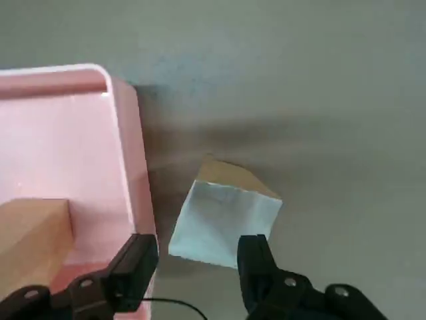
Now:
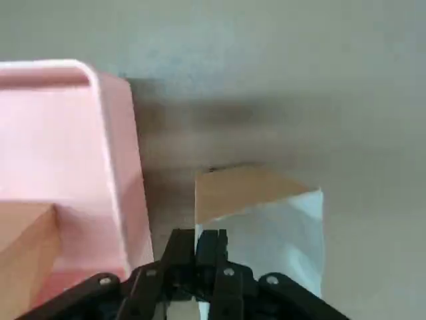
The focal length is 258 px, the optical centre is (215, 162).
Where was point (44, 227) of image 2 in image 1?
[59, 219]
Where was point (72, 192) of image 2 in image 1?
[85, 189]
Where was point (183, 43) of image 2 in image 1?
[181, 53]
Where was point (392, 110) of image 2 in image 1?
[369, 105]
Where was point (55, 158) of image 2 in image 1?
[70, 158]
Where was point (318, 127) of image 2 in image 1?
[304, 123]
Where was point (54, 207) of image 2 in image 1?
[68, 203]
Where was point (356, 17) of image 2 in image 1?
[330, 26]
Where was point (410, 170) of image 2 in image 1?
[391, 160]
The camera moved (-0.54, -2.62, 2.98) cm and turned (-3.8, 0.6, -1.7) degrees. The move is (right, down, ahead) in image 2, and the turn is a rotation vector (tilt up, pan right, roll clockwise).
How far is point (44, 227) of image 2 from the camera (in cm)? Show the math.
Match in image 1: (59, 219)
Lens distortion: small
Corrected for the turn = (59, 219) rotated by (3.8, -0.6, 1.7) degrees = (56, 197)
Shift in y = 197 − 227 = -30 px
Pixels from centre = 197 − 162 = 35 px
Depth = (focal length × move down − pixels from centre × move ahead) / shift = (258 × (-2.62) − 35 × 2.98) / (-30) = (-675.96 − 104.3) / (-30) = -780.26 / (-30) = 26.0 cm
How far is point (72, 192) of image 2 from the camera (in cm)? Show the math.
Match in image 1: (85, 189)
Lens distortion: small
Corrected for the turn = (85, 189) rotated by (3.8, -0.6, 1.7) degrees = (82, 168)
Shift in y = 168 − 192 = -24 px
Pixels from centre = 168 − 162 = 6 px
Depth = (focal length × move down − pixels from centre × move ahead) / shift = (258 × (-2.62) − 6 × 2.98) / (-24) = (-675.96 − 17.88) / (-24) = -693.84 / (-24) = 28.9 cm
